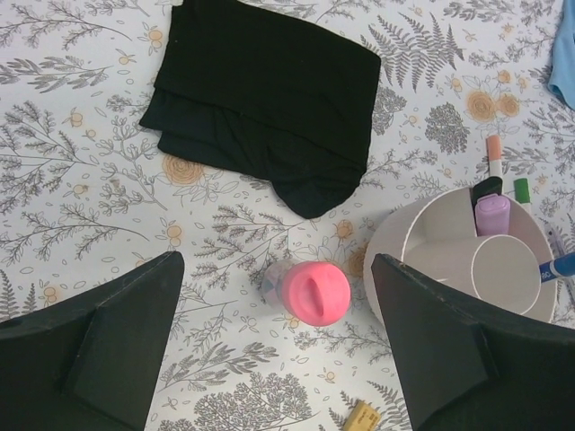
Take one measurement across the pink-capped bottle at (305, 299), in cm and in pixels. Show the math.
True size ≈ 3.8 cm
Edge pixels: (303, 321), (309, 261)
Apparent size = √((309 - 303)² + (321 - 261)²) = 60 px
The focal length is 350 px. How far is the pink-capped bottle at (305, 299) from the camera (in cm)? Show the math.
Distance from the camera = focal length · true size / apparent size = 350 · 3.8 / 60 = 22.2 cm
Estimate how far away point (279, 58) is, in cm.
35.9
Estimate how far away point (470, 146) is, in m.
0.413
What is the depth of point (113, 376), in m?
0.090
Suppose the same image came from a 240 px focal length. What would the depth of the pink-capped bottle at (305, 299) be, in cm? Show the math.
Distance from the camera = focal length · true size / apparent size = 240 · 3.8 / 60 = 15.2 cm
